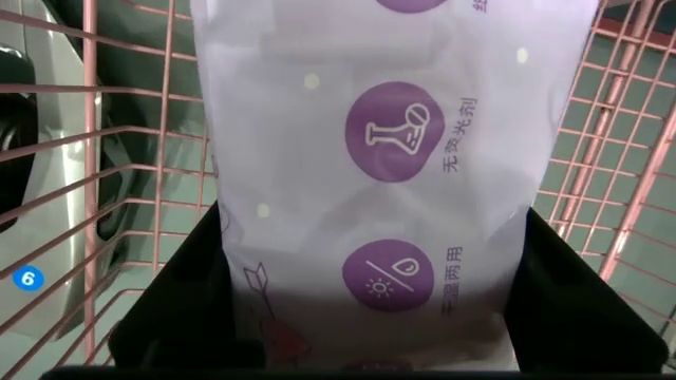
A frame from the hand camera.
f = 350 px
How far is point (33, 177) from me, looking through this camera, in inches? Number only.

21.3

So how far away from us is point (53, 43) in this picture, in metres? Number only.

0.500

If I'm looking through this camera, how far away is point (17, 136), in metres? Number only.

0.556

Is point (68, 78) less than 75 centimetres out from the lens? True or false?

true

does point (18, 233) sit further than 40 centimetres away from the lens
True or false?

true

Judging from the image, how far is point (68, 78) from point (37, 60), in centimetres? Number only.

4.3

